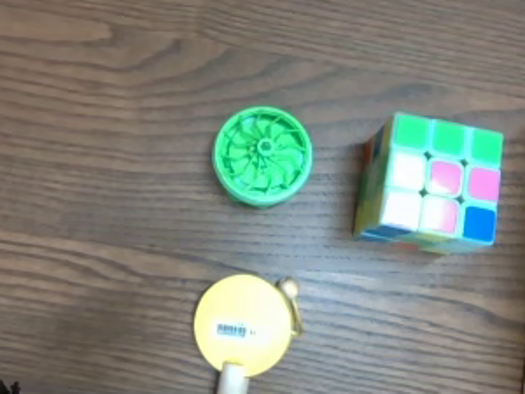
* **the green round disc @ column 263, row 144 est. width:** 0.05 m
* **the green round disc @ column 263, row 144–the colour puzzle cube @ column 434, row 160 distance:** 0.09 m
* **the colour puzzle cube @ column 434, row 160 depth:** 0.27 m
